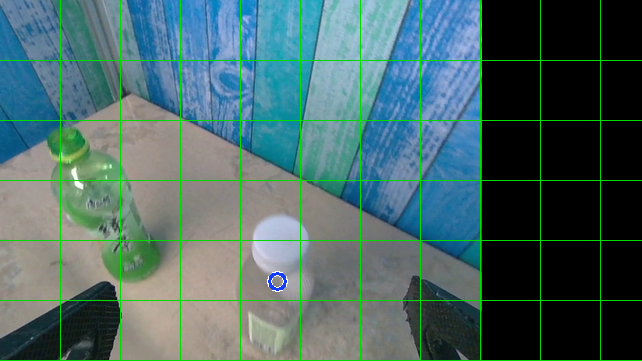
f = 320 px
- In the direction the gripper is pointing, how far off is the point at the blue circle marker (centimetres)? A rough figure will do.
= 10
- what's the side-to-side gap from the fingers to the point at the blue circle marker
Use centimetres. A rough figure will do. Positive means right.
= 1
